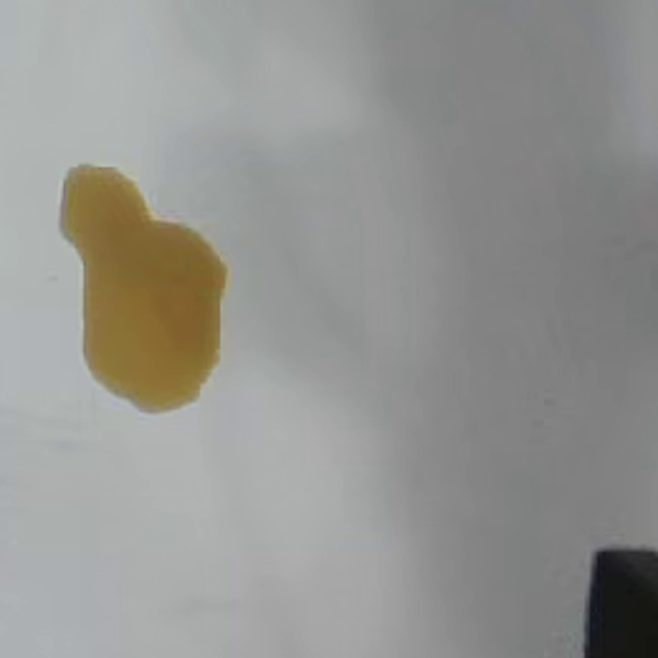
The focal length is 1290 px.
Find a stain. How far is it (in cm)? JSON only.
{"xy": [155, 279], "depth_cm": 37.2}
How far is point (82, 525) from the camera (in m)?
0.39
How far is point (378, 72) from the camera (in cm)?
32.4
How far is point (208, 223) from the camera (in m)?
0.36
